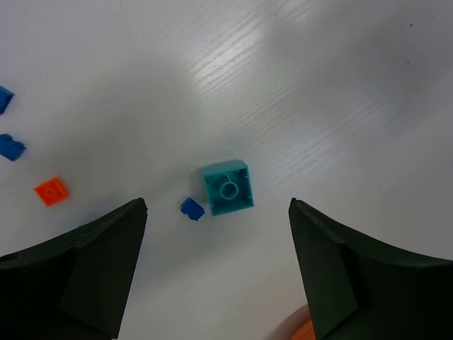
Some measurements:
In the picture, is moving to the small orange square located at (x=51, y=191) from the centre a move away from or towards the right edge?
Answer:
away from
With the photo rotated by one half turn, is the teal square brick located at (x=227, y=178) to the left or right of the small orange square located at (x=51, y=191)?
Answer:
left
